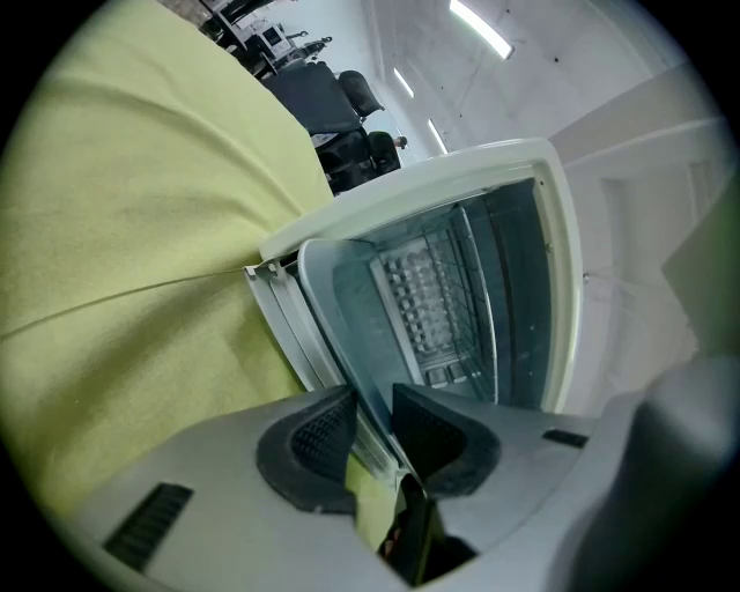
Between the spot at pixel 482,354 and the spot at pixel 303,221, the one closer to the camera is the spot at pixel 303,221.
The distance from the camera to the spot at pixel 327,137 comes out to 95cm.
In the real scene, the spot at pixel 289,411 and the spot at pixel 327,137 are separated by 150cm, point to point.
The distance from the camera to the spot at pixel 303,168 is 32cm.
The spot at pixel 289,411 appears at a camera distance of 6cm.
Looking at the spot at pixel 451,357 and the spot at pixel 249,402, the one further back is the spot at pixel 451,357.
